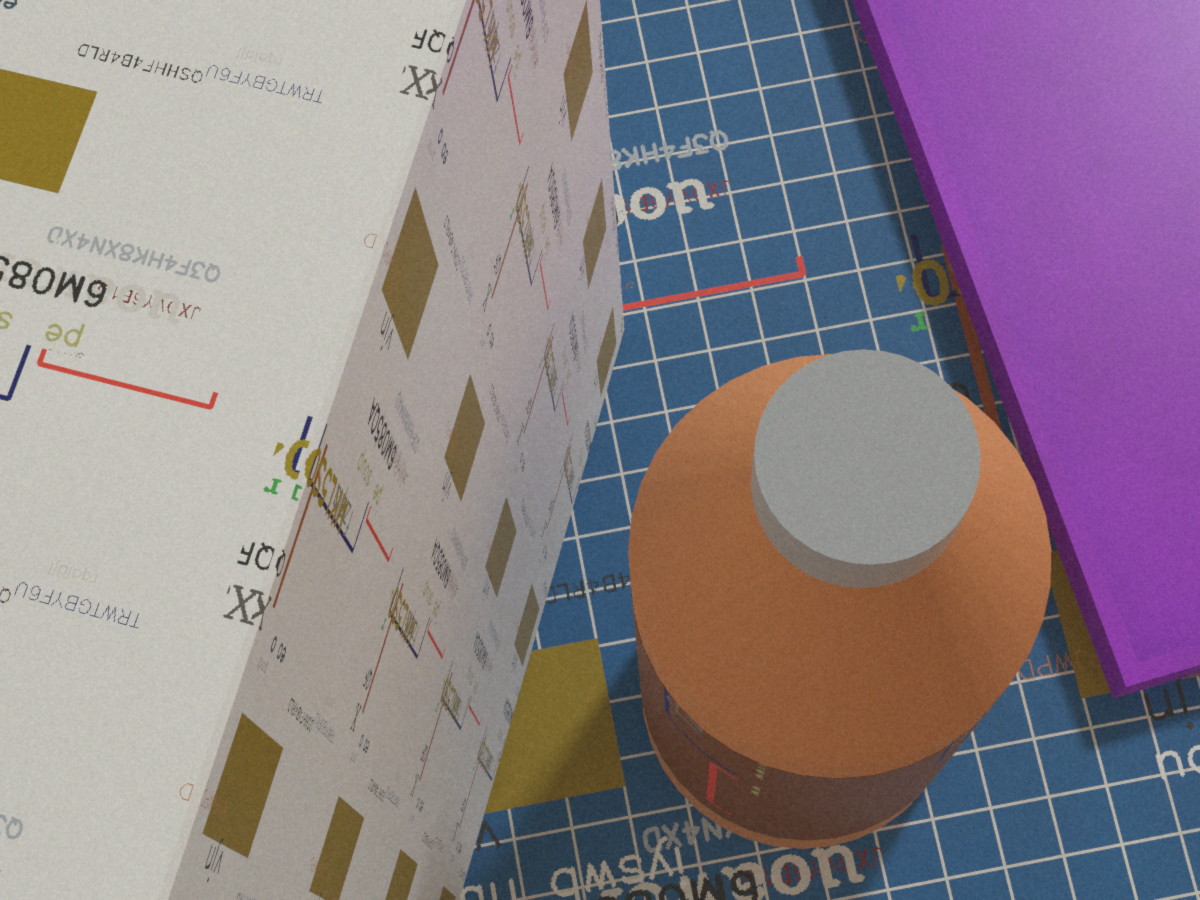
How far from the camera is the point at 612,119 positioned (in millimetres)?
466

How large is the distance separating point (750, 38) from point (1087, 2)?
7.9 centimetres

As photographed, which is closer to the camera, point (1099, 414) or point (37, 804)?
point (37, 804)

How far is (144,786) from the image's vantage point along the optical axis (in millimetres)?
201

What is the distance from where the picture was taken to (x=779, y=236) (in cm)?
45.6

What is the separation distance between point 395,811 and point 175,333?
120 mm

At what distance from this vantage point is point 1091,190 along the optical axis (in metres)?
0.453

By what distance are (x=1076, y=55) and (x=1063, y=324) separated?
0.067 meters

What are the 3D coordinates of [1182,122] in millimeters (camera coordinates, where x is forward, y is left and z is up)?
(457, -133, 75)

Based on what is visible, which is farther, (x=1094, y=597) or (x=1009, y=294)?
(x=1009, y=294)

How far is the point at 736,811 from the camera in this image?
38.4 cm

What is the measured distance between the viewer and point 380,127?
22.2cm

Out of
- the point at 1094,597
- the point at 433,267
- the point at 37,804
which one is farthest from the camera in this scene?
the point at 1094,597

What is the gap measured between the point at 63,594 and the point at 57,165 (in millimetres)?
49

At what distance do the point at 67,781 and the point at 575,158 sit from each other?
158 millimetres

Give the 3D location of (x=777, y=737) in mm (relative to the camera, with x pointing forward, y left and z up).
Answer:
(304, -27, -44)

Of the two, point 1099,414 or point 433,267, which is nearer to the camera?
point 433,267

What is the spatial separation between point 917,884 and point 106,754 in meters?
0.245

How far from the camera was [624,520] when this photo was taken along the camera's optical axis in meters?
0.437

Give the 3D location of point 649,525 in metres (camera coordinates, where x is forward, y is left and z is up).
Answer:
(0.312, -0.008, -0.012)

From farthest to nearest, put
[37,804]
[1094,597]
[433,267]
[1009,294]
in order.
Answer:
[1009,294] > [1094,597] > [433,267] > [37,804]

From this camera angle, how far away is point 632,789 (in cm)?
41.9

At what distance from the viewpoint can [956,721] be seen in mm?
304
